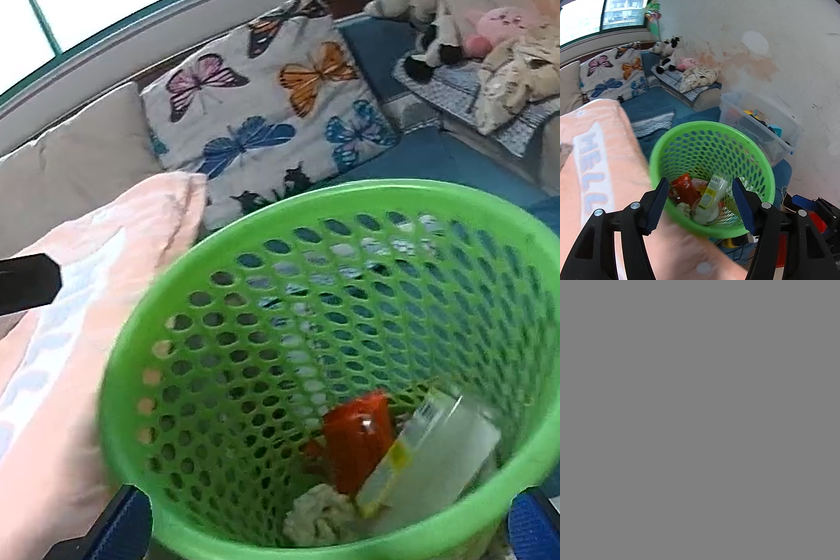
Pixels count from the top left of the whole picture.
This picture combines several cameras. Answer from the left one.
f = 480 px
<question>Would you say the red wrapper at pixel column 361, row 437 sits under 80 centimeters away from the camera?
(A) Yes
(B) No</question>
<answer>A</answer>
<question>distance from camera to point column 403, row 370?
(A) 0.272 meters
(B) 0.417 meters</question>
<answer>B</answer>
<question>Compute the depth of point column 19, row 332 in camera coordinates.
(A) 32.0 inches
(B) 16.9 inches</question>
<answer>B</answer>
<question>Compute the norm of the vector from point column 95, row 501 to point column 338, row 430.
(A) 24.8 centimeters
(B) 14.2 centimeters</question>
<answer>A</answer>
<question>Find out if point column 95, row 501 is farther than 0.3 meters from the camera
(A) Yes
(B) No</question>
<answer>B</answer>
